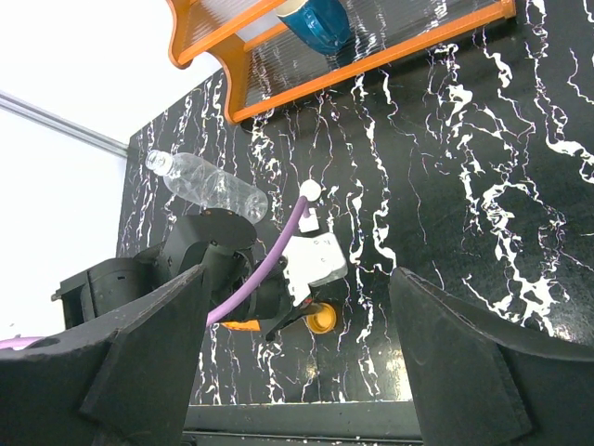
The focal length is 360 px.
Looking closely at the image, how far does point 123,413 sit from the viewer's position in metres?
0.080

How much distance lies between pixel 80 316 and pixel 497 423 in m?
0.318

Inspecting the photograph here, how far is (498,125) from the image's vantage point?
0.420 m

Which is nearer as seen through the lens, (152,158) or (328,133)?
(152,158)

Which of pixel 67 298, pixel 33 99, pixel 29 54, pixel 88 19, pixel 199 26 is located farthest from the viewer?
pixel 33 99

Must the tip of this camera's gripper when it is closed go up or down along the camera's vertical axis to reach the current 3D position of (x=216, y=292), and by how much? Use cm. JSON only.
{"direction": "down", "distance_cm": 3.9}

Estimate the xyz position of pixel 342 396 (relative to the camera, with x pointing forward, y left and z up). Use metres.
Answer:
(0.452, -0.053, -0.211)

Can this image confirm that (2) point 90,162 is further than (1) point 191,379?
Yes

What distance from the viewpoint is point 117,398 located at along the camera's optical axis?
3.04 inches

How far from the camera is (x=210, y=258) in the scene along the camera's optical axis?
306 mm

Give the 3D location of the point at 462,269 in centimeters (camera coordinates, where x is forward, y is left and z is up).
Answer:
(40.5, -18.1, -4.8)

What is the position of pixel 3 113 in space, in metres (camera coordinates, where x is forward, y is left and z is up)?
(0.851, 0.704, 0.268)

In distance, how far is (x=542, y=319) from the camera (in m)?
0.348

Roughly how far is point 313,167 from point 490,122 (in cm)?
25.8

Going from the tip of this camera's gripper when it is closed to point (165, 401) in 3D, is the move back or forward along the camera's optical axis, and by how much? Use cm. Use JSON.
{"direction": "back", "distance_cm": 4.6}

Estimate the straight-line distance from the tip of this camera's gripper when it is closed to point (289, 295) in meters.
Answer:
0.237

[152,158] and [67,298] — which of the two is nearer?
[67,298]

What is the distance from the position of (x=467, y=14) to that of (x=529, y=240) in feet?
1.041

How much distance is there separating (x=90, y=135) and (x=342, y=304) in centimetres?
88.9

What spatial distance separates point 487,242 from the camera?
15.57 inches

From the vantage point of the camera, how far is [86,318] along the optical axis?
28.8 centimetres

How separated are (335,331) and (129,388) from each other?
0.421m

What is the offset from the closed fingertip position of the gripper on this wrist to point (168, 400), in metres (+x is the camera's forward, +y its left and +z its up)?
(-0.043, 0.037, -0.031)

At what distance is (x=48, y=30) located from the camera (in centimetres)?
70.7

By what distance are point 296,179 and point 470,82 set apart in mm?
282

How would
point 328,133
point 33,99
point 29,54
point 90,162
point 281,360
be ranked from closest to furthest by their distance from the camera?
point 281,360, point 328,133, point 29,54, point 33,99, point 90,162

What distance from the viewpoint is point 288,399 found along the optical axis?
0.500 metres
